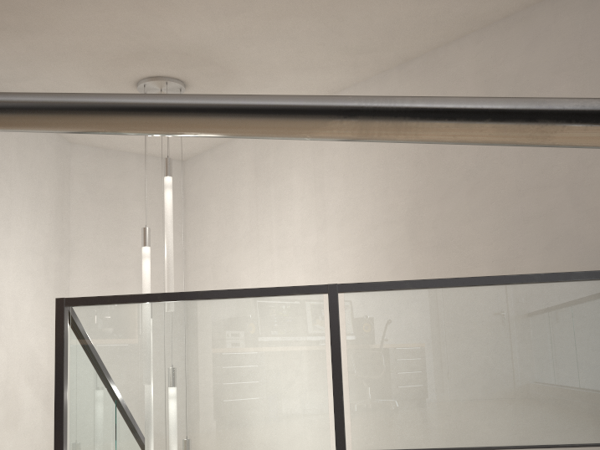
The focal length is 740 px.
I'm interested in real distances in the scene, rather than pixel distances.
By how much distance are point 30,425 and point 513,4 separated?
463cm

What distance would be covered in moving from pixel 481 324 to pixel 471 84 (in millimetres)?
1770

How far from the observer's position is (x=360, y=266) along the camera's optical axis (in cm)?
559

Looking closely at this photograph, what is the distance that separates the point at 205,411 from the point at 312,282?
2162 millimetres

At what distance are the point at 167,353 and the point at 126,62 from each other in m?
2.21

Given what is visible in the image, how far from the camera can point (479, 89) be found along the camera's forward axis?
16.0 ft

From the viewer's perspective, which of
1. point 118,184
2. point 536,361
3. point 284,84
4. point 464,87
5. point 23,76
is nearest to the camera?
point 536,361

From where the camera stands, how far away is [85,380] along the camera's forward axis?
13.4ft

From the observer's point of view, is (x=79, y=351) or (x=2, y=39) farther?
(x=2, y=39)

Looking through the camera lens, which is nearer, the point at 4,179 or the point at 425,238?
the point at 425,238

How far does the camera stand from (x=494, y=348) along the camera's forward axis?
3910mm

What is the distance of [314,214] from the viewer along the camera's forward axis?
6.05m

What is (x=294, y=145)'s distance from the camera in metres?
6.31

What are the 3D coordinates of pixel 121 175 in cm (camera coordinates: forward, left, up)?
(722, 174, 48)

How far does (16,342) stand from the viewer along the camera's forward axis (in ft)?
18.4

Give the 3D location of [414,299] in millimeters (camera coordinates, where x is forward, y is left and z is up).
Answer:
(3995, -617, -399)

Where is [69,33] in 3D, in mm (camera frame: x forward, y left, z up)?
(4706, 1462, 1210)

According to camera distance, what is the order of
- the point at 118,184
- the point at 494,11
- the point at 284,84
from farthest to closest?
the point at 118,184
the point at 284,84
the point at 494,11

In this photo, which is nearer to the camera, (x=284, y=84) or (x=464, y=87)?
(x=464, y=87)

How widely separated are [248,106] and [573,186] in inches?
172

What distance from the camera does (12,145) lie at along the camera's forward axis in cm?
576

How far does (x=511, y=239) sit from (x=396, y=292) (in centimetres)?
101

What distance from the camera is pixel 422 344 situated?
155 inches
